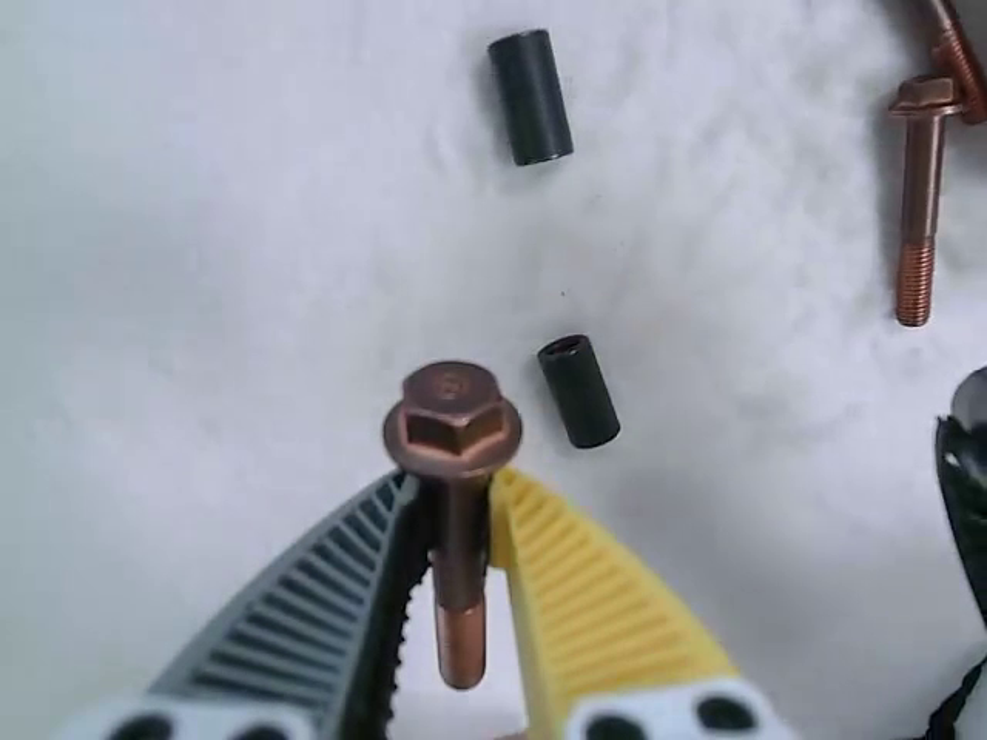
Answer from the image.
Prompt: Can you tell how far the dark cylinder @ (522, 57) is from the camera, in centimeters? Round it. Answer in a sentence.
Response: In camera coordinates, the dark cylinder @ (522, 57) has a depth of 20 cm.

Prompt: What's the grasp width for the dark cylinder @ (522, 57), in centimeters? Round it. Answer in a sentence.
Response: The real-world width of the dark cylinder @ (522, 57) is close to 2 cm.

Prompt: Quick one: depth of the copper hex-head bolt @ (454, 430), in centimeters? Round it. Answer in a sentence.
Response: The copper hex-head bolt @ (454, 430) has a depth from the camera of 10 cm.

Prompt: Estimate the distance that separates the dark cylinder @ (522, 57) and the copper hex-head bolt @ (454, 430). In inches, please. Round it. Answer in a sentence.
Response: The distance separating the dark cylinder @ (522, 57) and the copper hex-head bolt @ (454, 430) is roughly 6 in.

